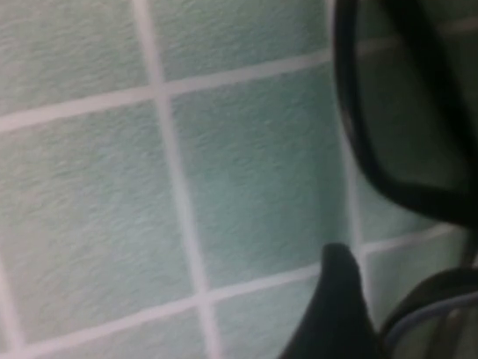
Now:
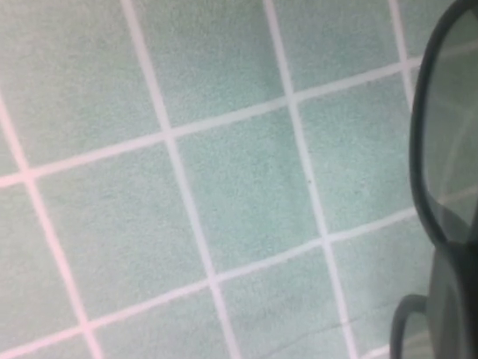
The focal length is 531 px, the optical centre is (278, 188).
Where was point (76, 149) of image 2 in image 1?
[18, 102]
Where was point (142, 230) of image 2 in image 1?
[113, 224]
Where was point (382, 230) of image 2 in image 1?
[438, 240]
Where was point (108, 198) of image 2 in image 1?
[65, 177]
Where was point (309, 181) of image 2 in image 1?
[349, 171]
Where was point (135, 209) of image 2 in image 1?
[104, 195]
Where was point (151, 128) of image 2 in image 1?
[132, 80]
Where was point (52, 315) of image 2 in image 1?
out of view
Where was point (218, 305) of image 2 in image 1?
[212, 329]
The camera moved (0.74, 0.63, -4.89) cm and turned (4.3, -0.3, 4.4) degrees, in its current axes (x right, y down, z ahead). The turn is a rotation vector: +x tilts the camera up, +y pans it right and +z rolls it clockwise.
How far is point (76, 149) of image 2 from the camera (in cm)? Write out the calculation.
In image 1: (18, 102)
Lens distortion: small
Without the rotation = (18, 102) rotated by (-4.3, 0.3, -4.4) degrees = (19, 162)
Shift in x = 19 - 76 = -57 px
Pixels from centre = 19 - 278 = -259 px
Depth = (focal length * move right - pixels from centre * move ahead) / shift = (531 * 0.74 - (-259) * (-4.89)) / (-57) = (392.94 - 1266.51) / (-57) = -873.57 / (-57) = 15.3 cm
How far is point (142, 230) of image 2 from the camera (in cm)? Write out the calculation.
In image 1: (113, 224)
Lens distortion: small
Without the rotation = (113, 224) rotated by (-4.3, 0.3, -4.4) degrees = (119, 277)
Shift in y = 277 - 230 = 47 px
Pixels from centre = 277 - 188 = 89 px
Depth = (focal length * move down - pixels from centre * move ahead) / shift = (531 * 0.63 - 89 * (-4.89)) / 47 = (334.53 - (-435.21)) / 47 = 769.74 / 47 = 16.4 cm
